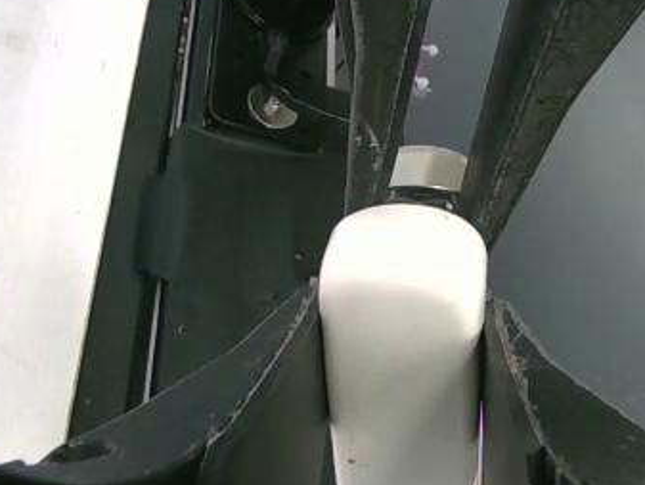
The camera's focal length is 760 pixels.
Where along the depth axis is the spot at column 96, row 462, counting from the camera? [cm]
7.1 centimeters, roughly.
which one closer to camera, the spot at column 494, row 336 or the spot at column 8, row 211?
The spot at column 494, row 336, by the look of it.
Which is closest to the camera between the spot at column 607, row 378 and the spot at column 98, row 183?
The spot at column 98, row 183 is closer.
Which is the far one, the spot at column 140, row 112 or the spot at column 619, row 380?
Probably the spot at column 619, row 380.
